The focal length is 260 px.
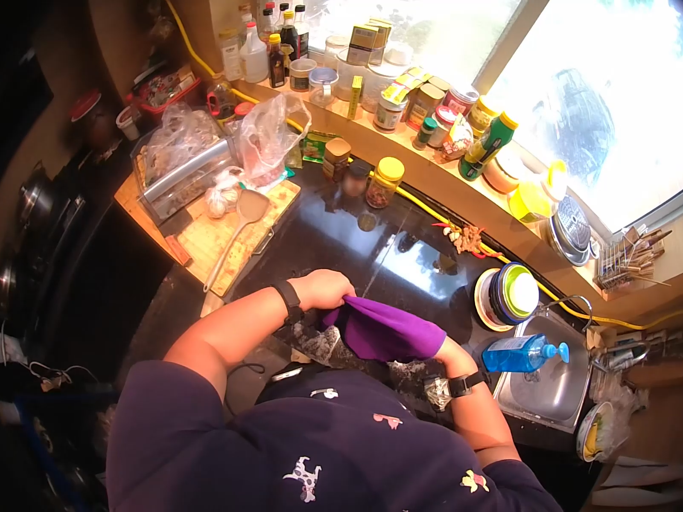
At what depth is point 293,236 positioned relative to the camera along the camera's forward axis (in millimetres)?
745

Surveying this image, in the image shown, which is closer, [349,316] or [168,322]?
[349,316]

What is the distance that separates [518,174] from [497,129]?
183mm

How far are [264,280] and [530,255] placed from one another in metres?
0.84

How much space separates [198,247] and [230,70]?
1.918ft

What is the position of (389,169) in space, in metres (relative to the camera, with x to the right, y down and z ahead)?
(0.122, -0.226, 0.650)

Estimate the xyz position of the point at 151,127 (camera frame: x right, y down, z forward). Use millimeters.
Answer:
(-815, -533, 789)

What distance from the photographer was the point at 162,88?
65.5 cm

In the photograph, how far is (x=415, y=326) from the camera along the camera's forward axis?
17.15 inches

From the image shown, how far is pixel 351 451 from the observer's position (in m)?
0.19

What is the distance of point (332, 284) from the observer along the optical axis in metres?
0.44

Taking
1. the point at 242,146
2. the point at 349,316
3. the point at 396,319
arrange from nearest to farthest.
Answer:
the point at 396,319 → the point at 349,316 → the point at 242,146

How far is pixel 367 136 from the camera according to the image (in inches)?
27.42

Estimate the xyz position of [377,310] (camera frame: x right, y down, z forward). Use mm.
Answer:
(63, 97, 462)

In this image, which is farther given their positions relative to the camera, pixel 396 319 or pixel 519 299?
pixel 519 299

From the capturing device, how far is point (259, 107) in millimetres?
645

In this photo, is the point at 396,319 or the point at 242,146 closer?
the point at 396,319

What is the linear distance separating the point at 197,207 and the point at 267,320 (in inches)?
20.99

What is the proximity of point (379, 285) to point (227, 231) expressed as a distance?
0.46 meters

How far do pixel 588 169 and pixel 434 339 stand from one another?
0.80 meters

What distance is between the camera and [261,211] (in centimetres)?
72.3

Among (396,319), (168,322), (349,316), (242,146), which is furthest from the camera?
(168,322)

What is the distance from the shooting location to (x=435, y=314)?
0.71m
